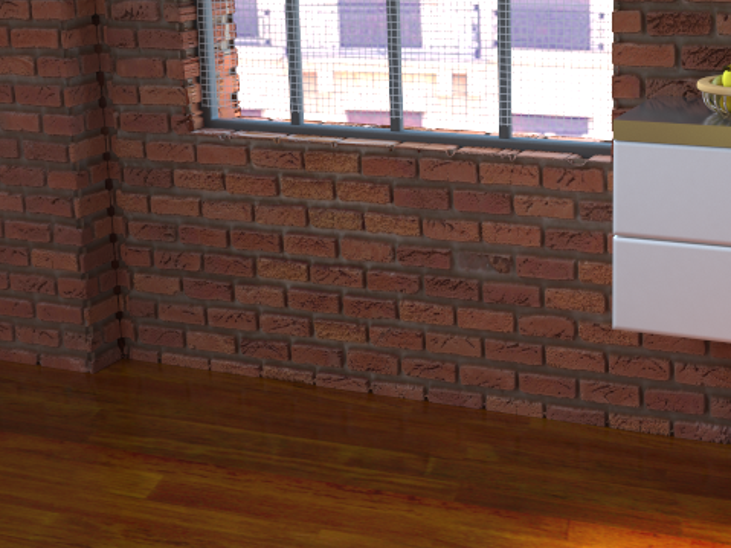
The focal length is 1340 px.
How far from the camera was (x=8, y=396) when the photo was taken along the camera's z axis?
3.86 meters

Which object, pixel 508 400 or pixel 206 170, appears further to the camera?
pixel 206 170

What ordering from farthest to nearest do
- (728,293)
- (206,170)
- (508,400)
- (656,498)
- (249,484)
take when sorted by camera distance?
(206,170)
(508,400)
(249,484)
(656,498)
(728,293)

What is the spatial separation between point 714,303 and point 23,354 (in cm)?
215

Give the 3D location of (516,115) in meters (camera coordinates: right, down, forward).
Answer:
(0.79, -0.84, 7.02)

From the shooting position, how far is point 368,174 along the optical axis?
11.6 feet

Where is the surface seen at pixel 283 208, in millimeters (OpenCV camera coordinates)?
(-221, -180, 3704)

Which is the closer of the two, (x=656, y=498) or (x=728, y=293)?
(x=728, y=293)

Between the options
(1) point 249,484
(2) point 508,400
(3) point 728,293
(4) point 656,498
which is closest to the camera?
(3) point 728,293

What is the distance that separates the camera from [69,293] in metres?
3.96

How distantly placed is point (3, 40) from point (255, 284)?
0.96 metres

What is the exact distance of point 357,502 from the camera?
122 inches

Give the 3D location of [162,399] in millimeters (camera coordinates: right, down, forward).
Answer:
(-544, 335, 3778)

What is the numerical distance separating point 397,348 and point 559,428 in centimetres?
51

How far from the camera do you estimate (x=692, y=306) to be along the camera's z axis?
9.41 ft

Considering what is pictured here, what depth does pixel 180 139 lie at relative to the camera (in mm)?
3813

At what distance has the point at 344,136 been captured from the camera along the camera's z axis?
12.0 feet

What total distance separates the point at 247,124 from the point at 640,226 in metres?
1.32

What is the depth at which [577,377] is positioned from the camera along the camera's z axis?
3.44m

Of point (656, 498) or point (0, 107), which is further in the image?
point (0, 107)

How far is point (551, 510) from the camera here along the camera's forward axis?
301 centimetres

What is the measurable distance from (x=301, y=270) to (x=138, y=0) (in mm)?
866

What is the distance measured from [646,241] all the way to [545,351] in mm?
660
